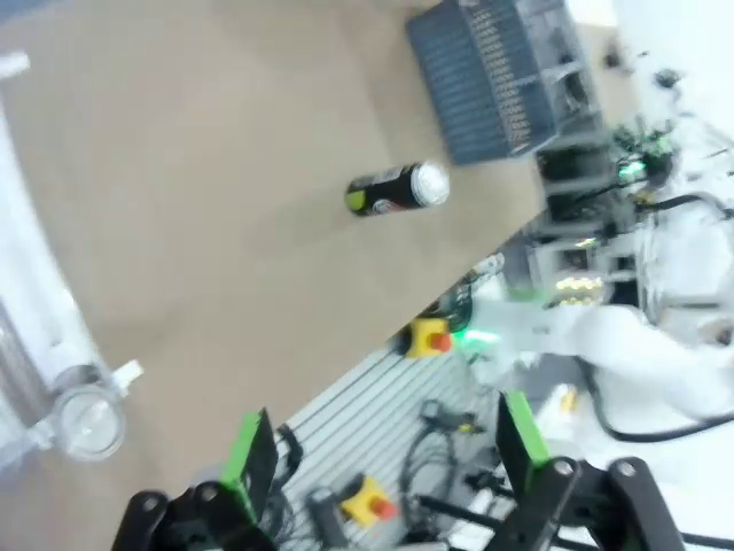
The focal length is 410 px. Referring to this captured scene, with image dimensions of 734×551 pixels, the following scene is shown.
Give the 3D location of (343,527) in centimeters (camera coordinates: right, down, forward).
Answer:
(-5.9, 42.5, 68.5)

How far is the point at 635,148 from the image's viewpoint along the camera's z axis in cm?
71.5

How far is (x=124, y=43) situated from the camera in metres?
0.348

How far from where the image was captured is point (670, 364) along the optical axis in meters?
0.624

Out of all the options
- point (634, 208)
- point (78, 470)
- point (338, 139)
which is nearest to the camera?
point (78, 470)

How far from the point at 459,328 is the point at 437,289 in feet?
0.813

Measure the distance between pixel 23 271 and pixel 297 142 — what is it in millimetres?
366

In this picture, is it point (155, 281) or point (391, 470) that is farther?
point (391, 470)

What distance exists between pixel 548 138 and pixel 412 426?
67.9 cm

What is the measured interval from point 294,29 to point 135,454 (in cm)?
57.9

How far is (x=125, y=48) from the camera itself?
0.350 m

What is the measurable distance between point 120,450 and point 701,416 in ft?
2.934

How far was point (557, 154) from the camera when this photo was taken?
2564 millimetres

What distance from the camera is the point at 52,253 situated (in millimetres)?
323

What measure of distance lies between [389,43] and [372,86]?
107mm

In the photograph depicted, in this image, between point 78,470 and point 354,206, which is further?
point 354,206

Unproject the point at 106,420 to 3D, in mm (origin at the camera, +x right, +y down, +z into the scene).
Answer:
(-193, 88, 245)

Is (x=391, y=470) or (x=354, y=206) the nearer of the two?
(x=354, y=206)

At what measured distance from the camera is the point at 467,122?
0.646 m

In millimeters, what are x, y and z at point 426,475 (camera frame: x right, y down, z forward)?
(119, 419, 909)

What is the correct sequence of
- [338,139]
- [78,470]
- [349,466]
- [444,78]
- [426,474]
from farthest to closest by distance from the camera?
1. [426,474]
2. [349,466]
3. [444,78]
4. [338,139]
5. [78,470]

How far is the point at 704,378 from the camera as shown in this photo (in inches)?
22.52

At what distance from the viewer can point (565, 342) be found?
0.786m
